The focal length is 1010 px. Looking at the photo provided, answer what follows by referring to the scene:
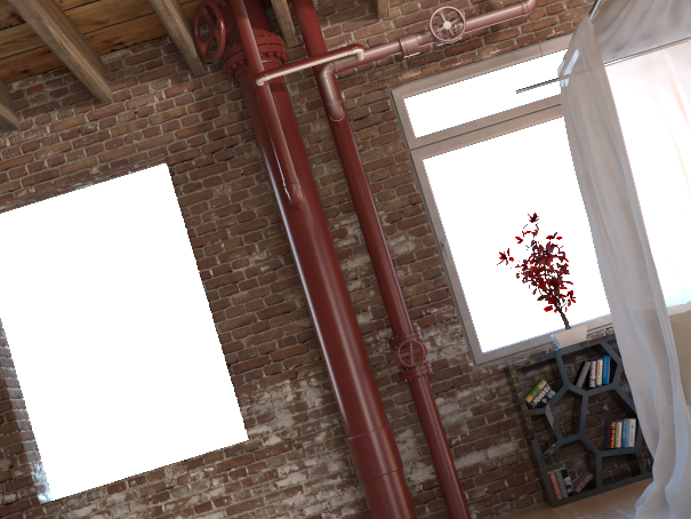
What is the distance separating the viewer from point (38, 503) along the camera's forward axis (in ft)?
19.7

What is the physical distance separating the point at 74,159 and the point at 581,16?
3196 mm

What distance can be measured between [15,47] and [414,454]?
3271 millimetres

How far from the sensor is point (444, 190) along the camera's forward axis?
6210 mm

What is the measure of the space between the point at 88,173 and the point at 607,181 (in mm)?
3285

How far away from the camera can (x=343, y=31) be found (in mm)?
6284

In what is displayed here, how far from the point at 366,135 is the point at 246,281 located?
1.14m

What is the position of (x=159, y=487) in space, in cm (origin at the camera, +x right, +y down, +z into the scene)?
(-110, 136, 598)

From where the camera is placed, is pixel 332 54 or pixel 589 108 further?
pixel 332 54

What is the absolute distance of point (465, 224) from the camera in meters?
6.18

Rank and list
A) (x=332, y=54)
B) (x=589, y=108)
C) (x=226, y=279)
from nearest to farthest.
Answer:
1. (x=589, y=108)
2. (x=332, y=54)
3. (x=226, y=279)

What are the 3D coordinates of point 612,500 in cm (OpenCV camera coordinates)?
(142, 127, 520)

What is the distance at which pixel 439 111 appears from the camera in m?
6.28

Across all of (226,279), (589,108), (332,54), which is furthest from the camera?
(226,279)

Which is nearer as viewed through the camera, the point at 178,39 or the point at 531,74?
the point at 178,39

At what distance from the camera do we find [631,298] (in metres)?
4.42

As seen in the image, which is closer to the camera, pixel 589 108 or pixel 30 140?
pixel 589 108

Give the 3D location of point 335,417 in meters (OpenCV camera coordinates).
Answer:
(-0.06, 0.94, 5.97)

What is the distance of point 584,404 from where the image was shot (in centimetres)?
560

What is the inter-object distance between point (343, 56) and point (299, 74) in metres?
0.62

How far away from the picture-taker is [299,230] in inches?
229

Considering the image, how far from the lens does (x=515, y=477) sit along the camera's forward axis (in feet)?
19.2

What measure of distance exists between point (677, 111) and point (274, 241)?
2.49m
